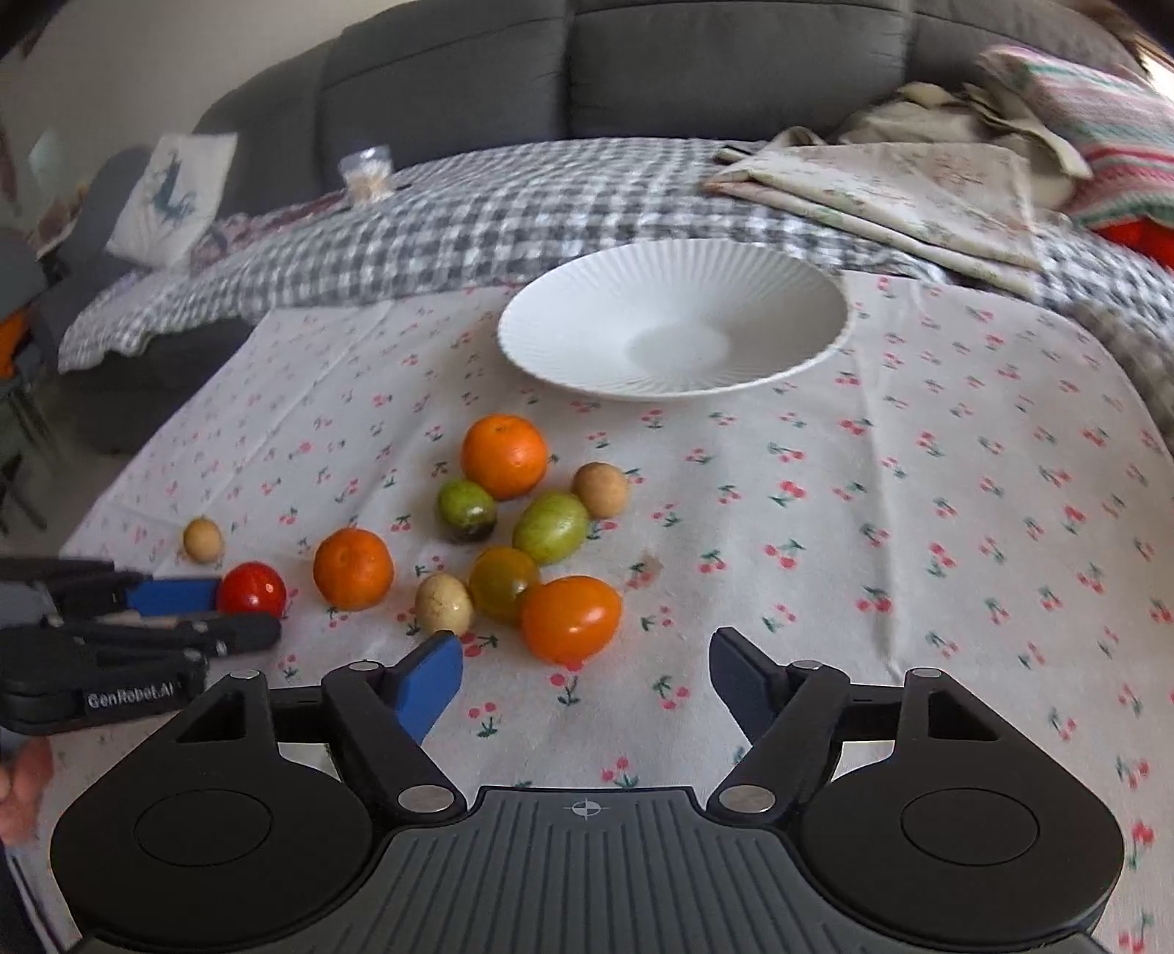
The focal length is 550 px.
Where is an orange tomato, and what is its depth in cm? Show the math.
Position in the image: (572, 614)
Opposite edges: (521, 620), (618, 620)
Size in the image = 618 − 521 = 97 px
True size ≈ 3.6 cm
Depth = focal length × true size / size in the image = 550 × 3.6 / 97 = 20.4 cm
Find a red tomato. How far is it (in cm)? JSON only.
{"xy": [250, 588], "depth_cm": 22.5}
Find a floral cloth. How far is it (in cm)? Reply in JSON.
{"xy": [955, 494], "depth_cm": 22.7}
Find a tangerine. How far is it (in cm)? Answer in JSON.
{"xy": [352, 561], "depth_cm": 22.4}
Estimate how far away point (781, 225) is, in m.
0.395
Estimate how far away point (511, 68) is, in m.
0.762
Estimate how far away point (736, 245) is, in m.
0.373
